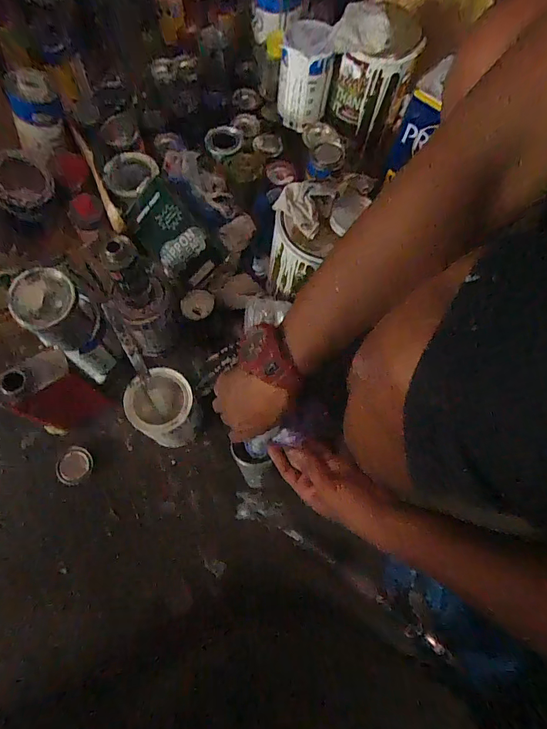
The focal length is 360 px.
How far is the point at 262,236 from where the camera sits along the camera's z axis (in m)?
0.781

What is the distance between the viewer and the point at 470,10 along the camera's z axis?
79.9cm

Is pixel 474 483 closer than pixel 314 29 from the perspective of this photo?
Yes

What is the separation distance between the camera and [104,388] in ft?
2.147

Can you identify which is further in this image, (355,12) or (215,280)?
(355,12)

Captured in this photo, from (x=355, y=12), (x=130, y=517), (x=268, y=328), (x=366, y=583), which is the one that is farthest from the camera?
(x=355, y=12)

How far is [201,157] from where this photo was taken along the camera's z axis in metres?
0.763

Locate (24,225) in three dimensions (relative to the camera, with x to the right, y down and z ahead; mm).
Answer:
(-483, -260, 700)

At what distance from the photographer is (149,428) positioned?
539mm

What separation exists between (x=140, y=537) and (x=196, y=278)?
19.15 inches

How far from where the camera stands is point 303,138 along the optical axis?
0.868 meters

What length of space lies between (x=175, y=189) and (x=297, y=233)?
0.780 feet

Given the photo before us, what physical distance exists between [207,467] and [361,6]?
3.005ft

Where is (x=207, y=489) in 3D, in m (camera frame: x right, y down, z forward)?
(-0.122, 0.233, 0.621)

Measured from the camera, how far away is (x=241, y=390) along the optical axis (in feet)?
1.269

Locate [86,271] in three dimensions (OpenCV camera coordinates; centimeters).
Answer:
(-33.8, -15.9, 64.7)

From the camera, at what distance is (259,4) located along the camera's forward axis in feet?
2.761

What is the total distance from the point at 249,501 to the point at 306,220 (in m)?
0.434

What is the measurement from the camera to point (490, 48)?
1.499ft

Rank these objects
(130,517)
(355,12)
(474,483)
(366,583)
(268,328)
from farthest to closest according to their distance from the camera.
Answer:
(355,12), (130,517), (366,583), (268,328), (474,483)

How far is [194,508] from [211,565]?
10.1 centimetres

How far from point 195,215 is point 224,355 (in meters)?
0.258
